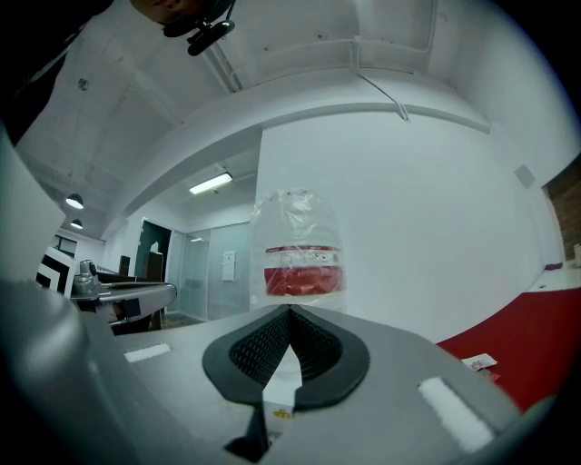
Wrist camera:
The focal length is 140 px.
I need to know if the spot at pixel 199,168 is closer than 48 cm to the camera. (Y/N) -> N
Taking depth into account, what's the distance between the spot at pixel 373,171 and the white wall @ 418,217? I need it in cm. Tell me briefly. -> They're about 29.4 cm apart.
Is the spot at pixel 172,305 less than 140 cm away from where the picture was taken? (Y/N) -> N
